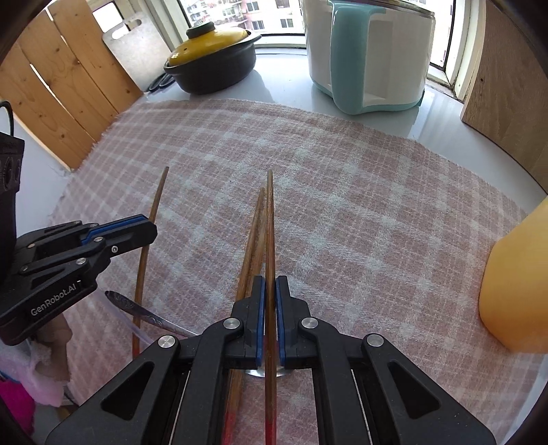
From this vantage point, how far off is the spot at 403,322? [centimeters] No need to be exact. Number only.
12
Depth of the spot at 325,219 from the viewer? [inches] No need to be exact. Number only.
7
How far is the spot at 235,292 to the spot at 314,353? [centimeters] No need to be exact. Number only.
10
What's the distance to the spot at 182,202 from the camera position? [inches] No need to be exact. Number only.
8
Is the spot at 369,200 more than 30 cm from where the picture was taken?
no
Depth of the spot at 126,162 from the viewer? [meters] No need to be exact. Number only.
0.27
